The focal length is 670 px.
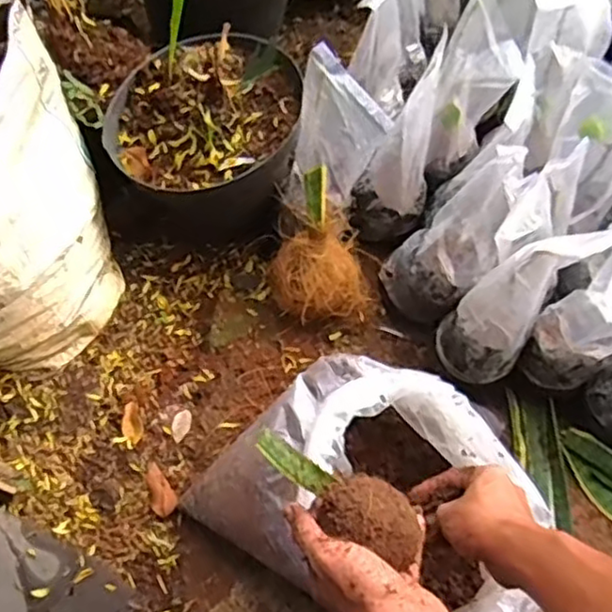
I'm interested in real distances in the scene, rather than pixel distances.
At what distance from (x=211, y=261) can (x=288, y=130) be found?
19.4 cm

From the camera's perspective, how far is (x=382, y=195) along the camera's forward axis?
2.721ft

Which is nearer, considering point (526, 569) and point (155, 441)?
point (526, 569)

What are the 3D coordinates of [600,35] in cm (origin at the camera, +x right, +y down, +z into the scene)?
(33.4, -30.7, 85.2)

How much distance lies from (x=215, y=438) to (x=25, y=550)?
235mm

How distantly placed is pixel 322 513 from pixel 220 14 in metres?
0.83

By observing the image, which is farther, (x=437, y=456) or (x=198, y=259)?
(x=198, y=259)

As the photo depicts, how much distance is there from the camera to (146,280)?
85.0cm

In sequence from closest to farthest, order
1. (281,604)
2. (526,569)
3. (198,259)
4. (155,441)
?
1. (526,569)
2. (281,604)
3. (155,441)
4. (198,259)

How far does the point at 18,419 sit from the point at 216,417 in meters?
0.23

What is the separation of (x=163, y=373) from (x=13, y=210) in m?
0.25

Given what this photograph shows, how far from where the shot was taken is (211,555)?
0.69 m

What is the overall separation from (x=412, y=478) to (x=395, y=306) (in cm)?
22.5

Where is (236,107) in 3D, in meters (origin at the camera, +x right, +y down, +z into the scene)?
(-0.086, -0.234, 0.820)

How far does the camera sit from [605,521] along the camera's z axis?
2.445 feet

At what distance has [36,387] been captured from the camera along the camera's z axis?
751mm

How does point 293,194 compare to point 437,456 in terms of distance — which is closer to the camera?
point 437,456

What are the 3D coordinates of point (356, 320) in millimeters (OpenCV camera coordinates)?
(60, 19, 829)

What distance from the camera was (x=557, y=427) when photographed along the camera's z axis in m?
0.78

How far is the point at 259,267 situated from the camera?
86.5cm

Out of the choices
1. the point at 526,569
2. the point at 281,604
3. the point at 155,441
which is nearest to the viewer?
the point at 526,569

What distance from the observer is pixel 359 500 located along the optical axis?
0.46 metres

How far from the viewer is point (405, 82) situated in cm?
94.1
